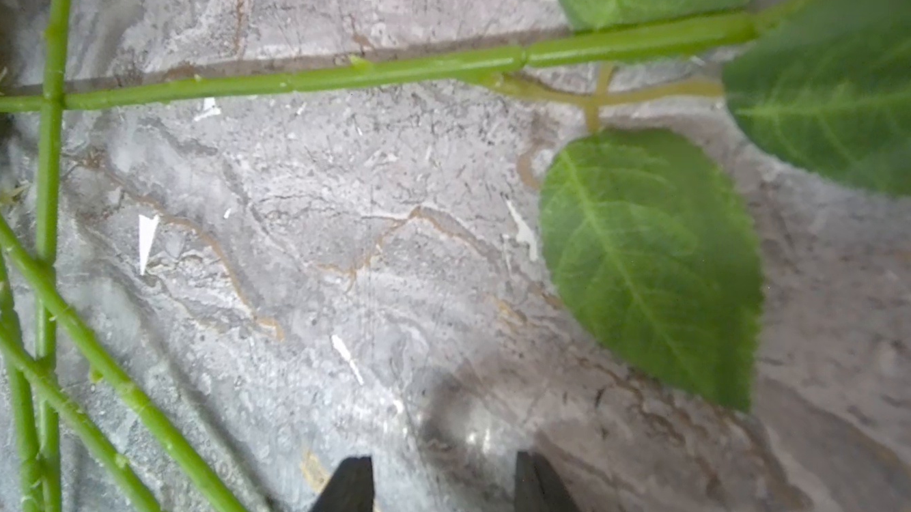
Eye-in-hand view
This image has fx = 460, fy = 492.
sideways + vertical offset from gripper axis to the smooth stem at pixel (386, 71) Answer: left: 1.4 cm; up: 7.0 cm
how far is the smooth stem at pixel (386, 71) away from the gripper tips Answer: 8.2 cm
